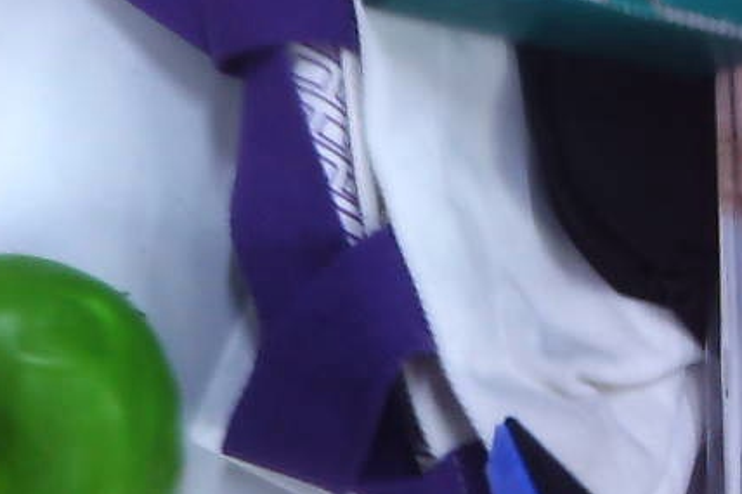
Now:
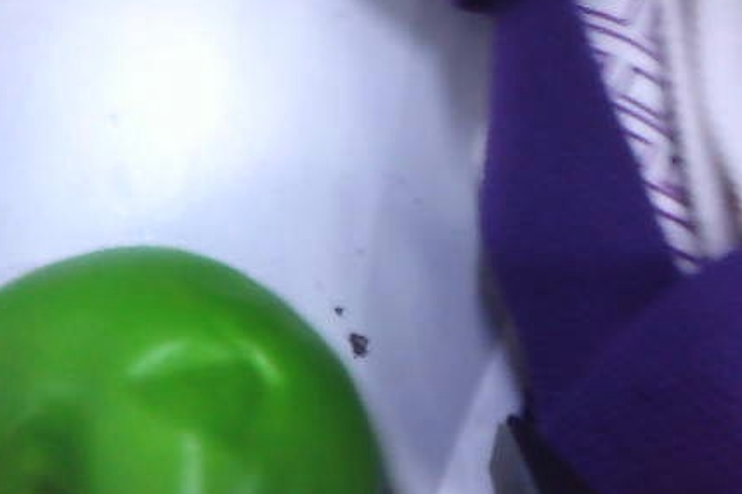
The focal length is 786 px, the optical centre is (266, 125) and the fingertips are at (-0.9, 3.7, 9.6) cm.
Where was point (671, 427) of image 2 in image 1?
[336, 334]
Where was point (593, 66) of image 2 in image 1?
[302, 115]
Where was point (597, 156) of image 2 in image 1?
[302, 173]
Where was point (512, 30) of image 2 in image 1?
[254, 89]
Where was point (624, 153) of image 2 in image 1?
[319, 171]
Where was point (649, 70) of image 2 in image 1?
[336, 118]
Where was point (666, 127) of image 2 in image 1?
[345, 155]
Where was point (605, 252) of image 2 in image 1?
[306, 234]
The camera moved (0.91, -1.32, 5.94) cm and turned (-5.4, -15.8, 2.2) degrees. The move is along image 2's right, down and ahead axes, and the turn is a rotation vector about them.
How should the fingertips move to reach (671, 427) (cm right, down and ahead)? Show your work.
In image 1: (336, 334)
Lens distortion: small
With the camera's turn undone = (336, 334) rotated by (5.4, 15.8, -2.2) degrees = (569, 260)
Disparity in y = 260 - 427 = -167 px
Pixels from centre = 260 - 125 = 135 px
Depth = (focal length × move down - pixels from centre × move ahead) / disparity = (786 × (-1.32) - 135 × 5.94) / (-167) = (-1037.52 - 801.9) / (-167) = -1839.42 / (-167) = 11.0 cm
Right of the camera = (x - centre x) × depth / focal length = (671 - 266) × 11.0 / 786 = 5.7 cm
Down from the camera = (y - centre y) × depth / focal length = (427 - 125) × 11.0 / 786 = 4.2 cm
From the fingertips = (right, down, depth) - fingertips = (5.7, 4.2, 11.0) - (-0.9, 3.7, 9.6) = (6.6, 0.5, 1.4) cm
If I closed now, would that point be between the fingertips? no
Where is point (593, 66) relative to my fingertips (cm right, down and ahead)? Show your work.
In image 1: (302, 115)
Lens distortion: small
With the camera's turn undone = (302, 115) rotated by (5.4, 15.8, -2.2) degrees = (527, 32)
Disparity in x = 527 - 593 = -66 px
Pixels from centre = 527 - 266 = 261 px
Depth = (focal length × move right - pixels from centre × move ahead) / disparity = (786 × 0.91 - 261 × 5.94) / (-66) = (715.26 - 1550.34) / (-66) = -835.08 / (-66) = 12.7 cm
Right of the camera = (x - centre x) × depth / focal length = (593 - 266) × 12.7 / 786 = 5.3 cm
Down from the camera = (y - centre y) × depth / focal length = (66 - 125) × 12.7 / 786 = -1.0 cm
From the fingertips = (right, down, depth) - fingertips = (5.3, -1.0, 12.7) - (-0.9, 3.7, 9.6) = (6.2, -4.7, 3.1) cm
If I closed now, would that point be between the fingertips? no
